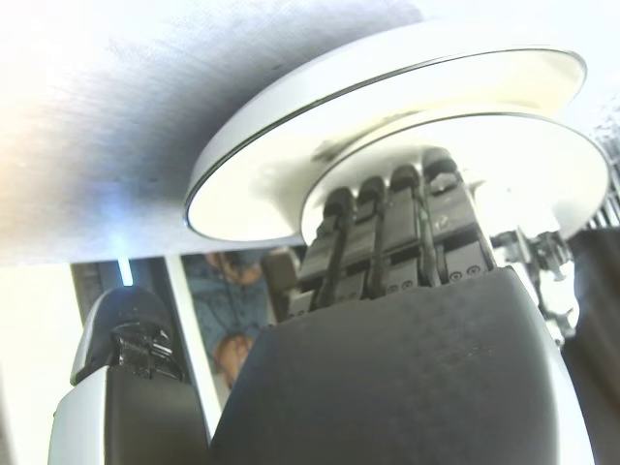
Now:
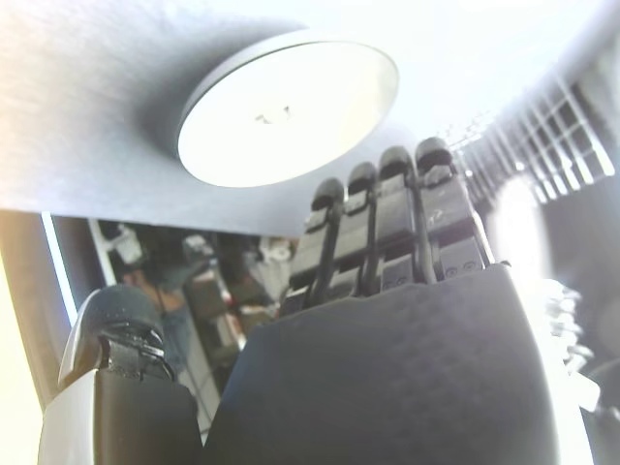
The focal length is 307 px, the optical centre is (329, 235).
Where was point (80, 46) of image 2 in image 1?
[10, 102]
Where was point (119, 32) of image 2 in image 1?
[58, 70]
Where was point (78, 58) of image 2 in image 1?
[17, 118]
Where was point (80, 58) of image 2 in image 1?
[20, 118]
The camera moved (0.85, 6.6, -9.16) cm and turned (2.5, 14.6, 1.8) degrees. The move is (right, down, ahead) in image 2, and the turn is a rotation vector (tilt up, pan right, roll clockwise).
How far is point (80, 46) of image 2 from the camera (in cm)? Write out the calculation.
In image 1: (10, 102)
Lens distortion: too large to triangulate
Depth by eye ≈ 15.8 cm
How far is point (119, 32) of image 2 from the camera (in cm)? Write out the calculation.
In image 1: (58, 70)
Lens distortion: too large to triangulate
Depth by eye ≈ 15.9 cm
